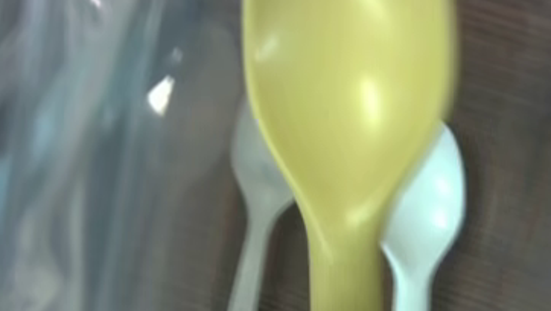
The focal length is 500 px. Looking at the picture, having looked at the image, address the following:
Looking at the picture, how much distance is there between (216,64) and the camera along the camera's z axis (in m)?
0.199

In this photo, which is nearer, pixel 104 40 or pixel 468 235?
pixel 468 235

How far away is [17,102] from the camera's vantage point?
223 millimetres

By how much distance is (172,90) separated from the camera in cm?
20.4

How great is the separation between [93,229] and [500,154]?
6.51 inches

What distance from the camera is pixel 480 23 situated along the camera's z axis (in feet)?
0.564

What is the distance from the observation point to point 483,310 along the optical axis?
17.4 centimetres

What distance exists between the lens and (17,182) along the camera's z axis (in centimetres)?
22.4

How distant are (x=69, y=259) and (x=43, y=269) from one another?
1.3 centimetres

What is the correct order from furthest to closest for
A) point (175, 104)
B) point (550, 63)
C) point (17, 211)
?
point (17, 211)
point (175, 104)
point (550, 63)

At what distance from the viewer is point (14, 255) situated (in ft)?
0.744

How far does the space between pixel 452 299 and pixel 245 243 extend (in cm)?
8.4

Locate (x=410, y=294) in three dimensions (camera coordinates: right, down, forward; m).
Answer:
(0.051, 0.053, 0.178)

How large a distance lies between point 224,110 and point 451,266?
0.347 ft

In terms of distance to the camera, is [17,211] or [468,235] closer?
[468,235]

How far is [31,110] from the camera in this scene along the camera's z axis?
0.221 meters

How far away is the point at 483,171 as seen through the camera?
6.80 inches

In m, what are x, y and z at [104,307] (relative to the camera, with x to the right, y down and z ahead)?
(-0.071, 0.064, 0.217)

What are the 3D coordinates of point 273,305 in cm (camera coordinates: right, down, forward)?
(-0.1, 6.0, 19.6)

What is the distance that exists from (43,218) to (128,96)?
0.064m

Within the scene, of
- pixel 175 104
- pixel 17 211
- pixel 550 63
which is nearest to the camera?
pixel 550 63

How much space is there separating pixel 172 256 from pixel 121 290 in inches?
1.11
